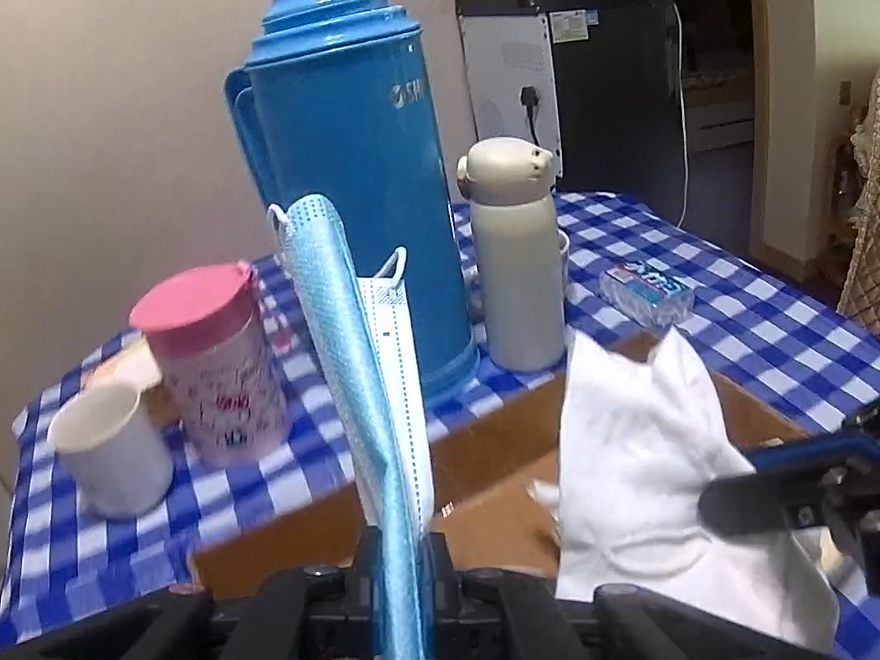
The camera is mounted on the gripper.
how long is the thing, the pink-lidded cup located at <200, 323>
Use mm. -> ~154 mm
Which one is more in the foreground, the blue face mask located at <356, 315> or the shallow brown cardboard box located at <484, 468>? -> the blue face mask
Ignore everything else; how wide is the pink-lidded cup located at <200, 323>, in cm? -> ~8.3 cm
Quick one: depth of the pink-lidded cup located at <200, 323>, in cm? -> ~40.1 cm
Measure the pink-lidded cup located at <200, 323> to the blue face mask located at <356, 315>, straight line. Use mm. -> ~271 mm
